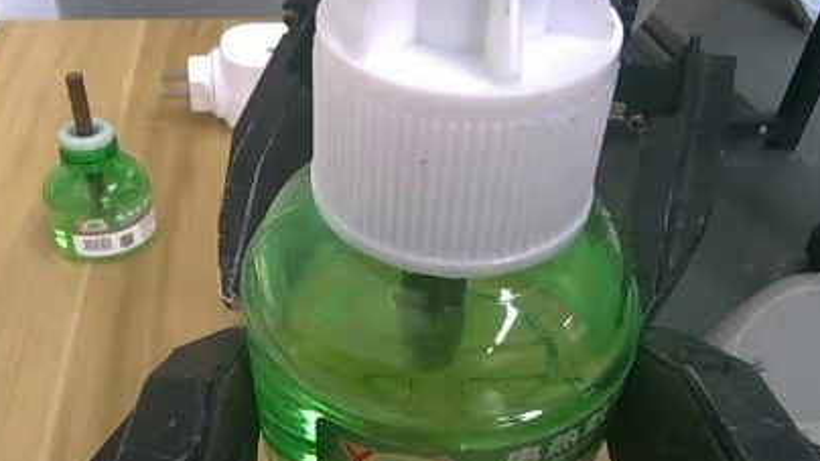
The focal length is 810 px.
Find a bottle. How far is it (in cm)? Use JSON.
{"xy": [94, 189], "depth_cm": 31.7}
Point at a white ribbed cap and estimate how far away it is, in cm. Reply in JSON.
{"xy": [469, 27], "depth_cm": 6.0}
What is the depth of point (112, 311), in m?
0.304
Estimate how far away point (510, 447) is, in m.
0.075
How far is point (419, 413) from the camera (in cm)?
7.4
